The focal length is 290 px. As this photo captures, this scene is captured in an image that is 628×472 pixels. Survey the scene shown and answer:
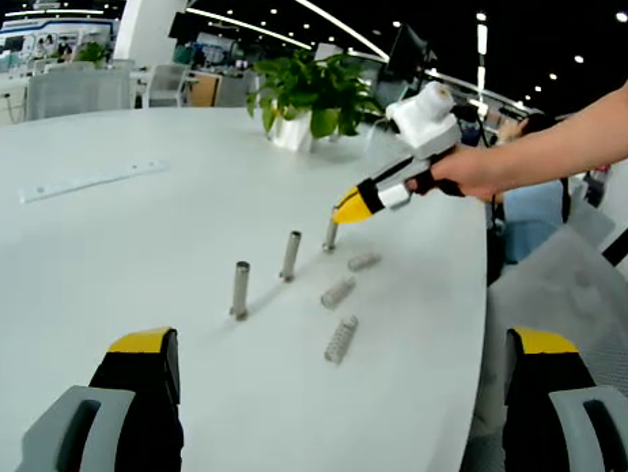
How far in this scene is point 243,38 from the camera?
5396 millimetres

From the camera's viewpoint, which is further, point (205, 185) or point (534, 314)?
point (205, 185)

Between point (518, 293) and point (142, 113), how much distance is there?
111.2cm

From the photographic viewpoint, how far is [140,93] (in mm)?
2284

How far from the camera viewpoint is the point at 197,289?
263 mm

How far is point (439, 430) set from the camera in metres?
0.180

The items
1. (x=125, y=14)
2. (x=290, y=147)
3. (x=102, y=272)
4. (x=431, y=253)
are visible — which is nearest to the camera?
(x=102, y=272)

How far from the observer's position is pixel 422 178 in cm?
30.1

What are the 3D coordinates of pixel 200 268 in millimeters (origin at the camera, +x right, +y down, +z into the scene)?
(-120, 36, 289)

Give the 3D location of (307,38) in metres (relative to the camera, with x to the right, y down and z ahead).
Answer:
(-0.220, -4.403, 5.409)

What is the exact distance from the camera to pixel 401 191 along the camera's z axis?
302mm

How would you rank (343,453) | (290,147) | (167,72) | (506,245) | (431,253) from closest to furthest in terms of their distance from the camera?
(343,453)
(431,253)
(290,147)
(506,245)
(167,72)

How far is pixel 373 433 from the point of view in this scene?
175 mm

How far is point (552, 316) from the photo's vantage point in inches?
9.60

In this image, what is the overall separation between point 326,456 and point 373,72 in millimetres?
6401

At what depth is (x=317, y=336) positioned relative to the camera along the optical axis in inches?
9.96

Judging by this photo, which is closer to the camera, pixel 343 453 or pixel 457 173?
pixel 343 453

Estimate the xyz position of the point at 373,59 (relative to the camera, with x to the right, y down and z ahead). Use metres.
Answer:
(1.199, -3.706, 5.169)

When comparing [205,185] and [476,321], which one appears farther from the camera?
[205,185]

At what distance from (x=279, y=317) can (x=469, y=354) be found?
0.205 meters

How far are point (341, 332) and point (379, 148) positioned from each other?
1.064 meters

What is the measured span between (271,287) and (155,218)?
0.185 metres

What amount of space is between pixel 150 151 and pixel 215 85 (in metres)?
4.472
